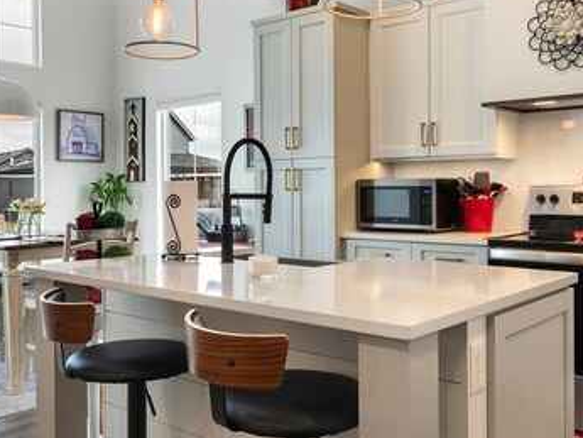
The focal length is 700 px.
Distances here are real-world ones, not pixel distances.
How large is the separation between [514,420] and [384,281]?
0.50 m

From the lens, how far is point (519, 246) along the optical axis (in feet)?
11.1

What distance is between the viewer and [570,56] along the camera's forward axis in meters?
3.42

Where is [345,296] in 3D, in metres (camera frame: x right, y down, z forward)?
(0.13, 0.19, 1.72)

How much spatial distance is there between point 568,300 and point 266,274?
93cm

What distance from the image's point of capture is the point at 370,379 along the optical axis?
1478 millimetres

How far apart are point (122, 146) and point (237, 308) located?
540cm

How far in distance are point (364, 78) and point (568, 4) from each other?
4.31 ft

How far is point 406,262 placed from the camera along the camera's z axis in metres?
2.46

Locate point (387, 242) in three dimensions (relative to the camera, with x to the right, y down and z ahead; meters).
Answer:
(0.55, 0.13, 3.96)

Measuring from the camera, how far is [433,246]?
378 cm

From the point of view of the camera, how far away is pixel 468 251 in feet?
12.0

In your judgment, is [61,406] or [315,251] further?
[315,251]

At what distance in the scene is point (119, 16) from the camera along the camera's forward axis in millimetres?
6718

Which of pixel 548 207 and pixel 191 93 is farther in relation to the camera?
pixel 191 93

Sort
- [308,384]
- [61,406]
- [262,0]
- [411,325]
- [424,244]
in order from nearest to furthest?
[411,325]
[308,384]
[61,406]
[424,244]
[262,0]

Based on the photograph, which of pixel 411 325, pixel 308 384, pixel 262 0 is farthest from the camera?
pixel 262 0

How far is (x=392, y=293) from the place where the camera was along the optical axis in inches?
70.2

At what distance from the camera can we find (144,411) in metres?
2.10

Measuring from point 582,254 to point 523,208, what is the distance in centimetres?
84

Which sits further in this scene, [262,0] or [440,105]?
[262,0]

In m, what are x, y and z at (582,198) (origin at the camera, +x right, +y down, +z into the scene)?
(1.55, -0.11, 3.72)

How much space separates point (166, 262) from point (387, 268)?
2.58 feet
